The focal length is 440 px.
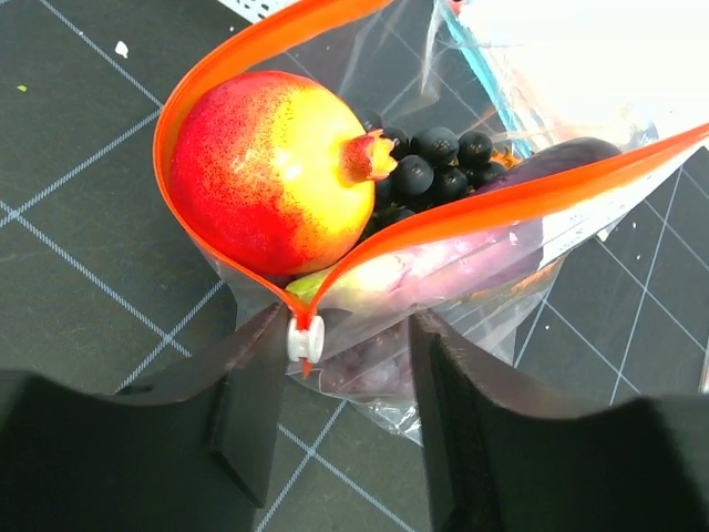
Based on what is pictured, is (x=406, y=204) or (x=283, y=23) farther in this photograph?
(x=406, y=204)

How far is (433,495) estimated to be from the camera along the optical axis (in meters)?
0.10

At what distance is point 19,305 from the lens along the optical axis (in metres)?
0.22

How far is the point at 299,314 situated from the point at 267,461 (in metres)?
0.04

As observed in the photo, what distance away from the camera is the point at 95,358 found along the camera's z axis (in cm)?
22.8

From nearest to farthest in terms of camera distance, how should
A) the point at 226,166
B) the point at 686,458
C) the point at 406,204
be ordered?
the point at 686,458
the point at 226,166
the point at 406,204

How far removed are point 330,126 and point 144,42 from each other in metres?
0.23

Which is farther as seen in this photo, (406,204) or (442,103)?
(442,103)

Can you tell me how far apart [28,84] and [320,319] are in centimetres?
24.3

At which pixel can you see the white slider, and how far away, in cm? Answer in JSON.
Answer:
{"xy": [305, 338], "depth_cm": 13.8}

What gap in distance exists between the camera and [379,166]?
0.441ft

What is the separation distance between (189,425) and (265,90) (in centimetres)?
10.7

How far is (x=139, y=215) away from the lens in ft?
0.84

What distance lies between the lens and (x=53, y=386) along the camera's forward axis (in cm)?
3.8

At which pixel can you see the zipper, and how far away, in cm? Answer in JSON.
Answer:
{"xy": [510, 200], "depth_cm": 12.1}

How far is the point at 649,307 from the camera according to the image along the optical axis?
1.441ft

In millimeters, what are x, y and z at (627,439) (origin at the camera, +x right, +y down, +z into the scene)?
(23, 15, 37)

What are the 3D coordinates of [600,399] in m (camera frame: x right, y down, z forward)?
(0.214, 0.117, 0.376)

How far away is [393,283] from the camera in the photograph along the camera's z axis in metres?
0.14
